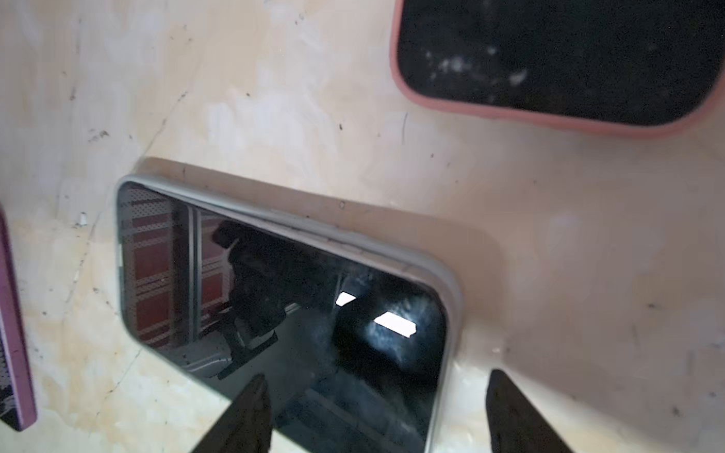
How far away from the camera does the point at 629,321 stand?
90 millimetres

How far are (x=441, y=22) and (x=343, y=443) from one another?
121 mm

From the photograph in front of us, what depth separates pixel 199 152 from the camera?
13.9 cm

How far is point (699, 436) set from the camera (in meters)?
0.09

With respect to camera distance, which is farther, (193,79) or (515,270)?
(193,79)

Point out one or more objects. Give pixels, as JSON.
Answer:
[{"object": "pale case", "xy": [456, 305]}]

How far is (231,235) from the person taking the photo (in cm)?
12.8

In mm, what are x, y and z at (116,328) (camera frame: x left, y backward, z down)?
(128, -190, 49)

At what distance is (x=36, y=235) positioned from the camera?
8.00 inches

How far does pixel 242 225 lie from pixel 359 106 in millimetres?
57

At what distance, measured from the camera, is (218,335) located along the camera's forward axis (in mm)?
142

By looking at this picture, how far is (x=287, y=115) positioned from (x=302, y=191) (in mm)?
25

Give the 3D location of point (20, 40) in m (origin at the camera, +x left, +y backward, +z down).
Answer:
(0.169, -0.172, -0.087)

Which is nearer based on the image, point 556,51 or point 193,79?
point 556,51

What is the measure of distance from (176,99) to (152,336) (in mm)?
99

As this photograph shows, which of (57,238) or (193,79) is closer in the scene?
(193,79)

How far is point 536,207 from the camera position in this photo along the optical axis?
0.09 meters

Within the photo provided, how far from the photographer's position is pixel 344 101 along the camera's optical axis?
10.9 cm
